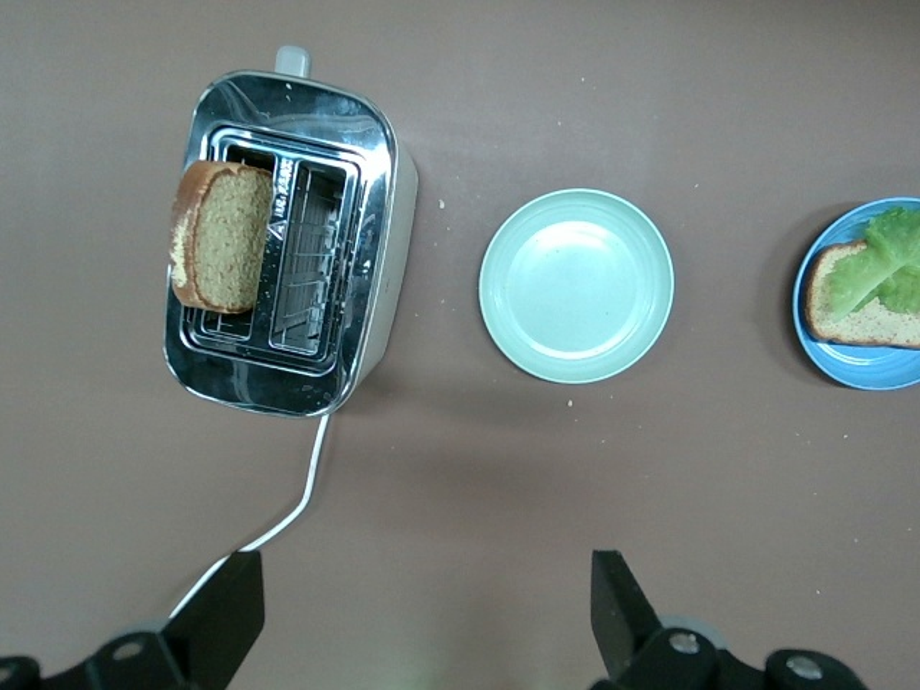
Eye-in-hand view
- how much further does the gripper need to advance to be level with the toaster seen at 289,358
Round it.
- roughly 10 inches
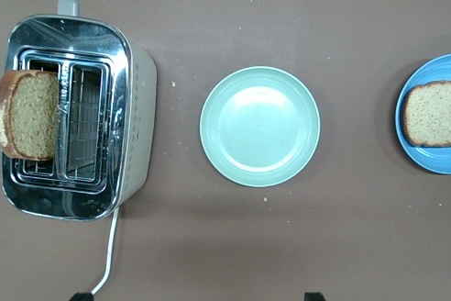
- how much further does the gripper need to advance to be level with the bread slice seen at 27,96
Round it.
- roughly 10 inches
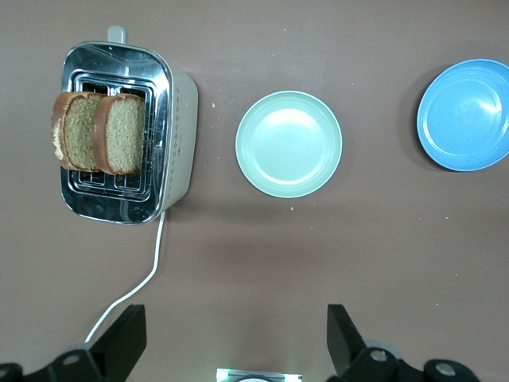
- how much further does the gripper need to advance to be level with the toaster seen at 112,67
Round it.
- roughly 10 inches
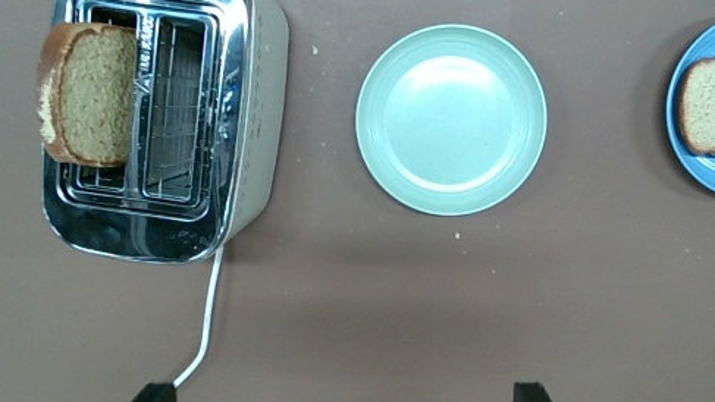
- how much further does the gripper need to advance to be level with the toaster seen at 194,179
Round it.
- roughly 11 inches
